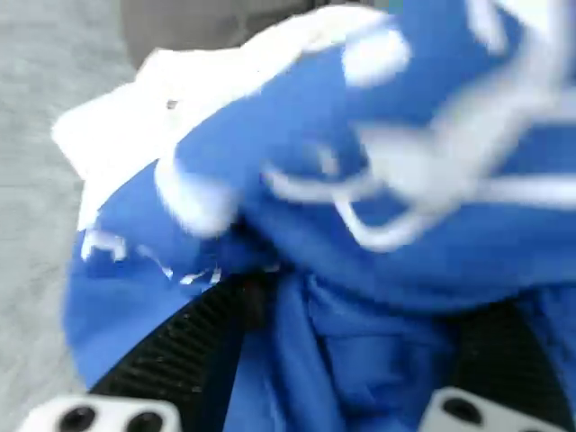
**Is it more than 0.08 m from the camera to the surface at (22, 266)?**
yes

**What depth does the camera see the surface at (76, 201) at? A rough figure will do.**
0.18 m

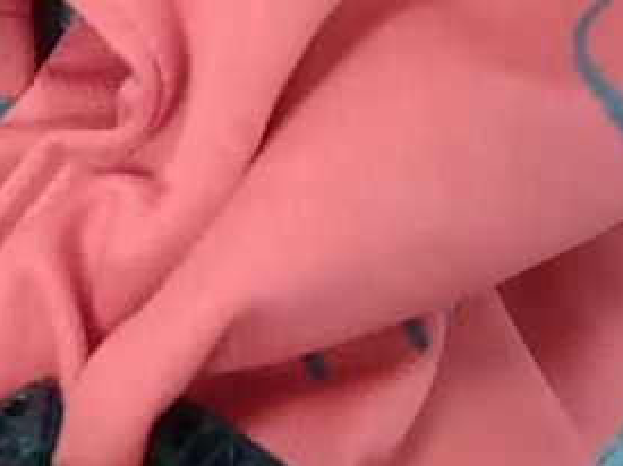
**Is it more than 0.06 m from the camera to the surface at (175, 55)?**
yes

**What depth does the camera see the red shirt at (361, 87) at? A rough figure will do.**
0.12 m

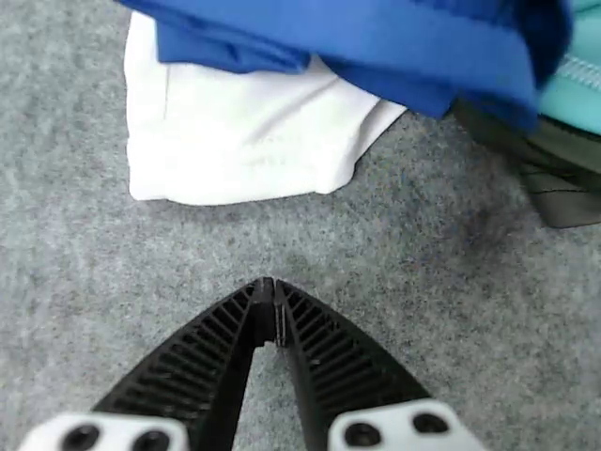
**Is it more than 0.3 m from the camera to the white shirt at (245, 141)?**
no

**What depth does the camera see the surface at (379, 136) at? A rough figure will do.**
0.14 m

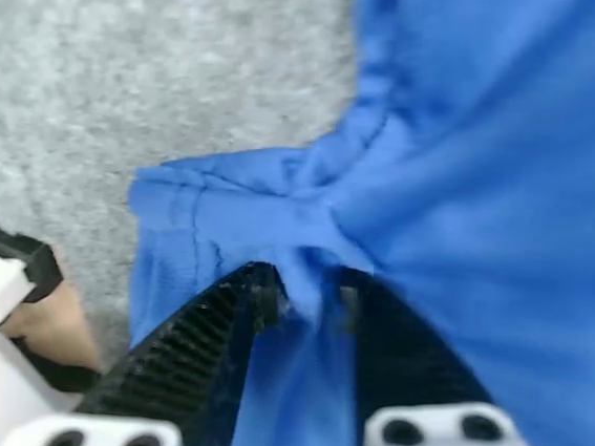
**Is it more than 0.04 m from the camera to the surface at (142, 0)?**
yes

**What depth does the camera see the blue shirt at (475, 122) at? A rough figure will do.**
0.09 m

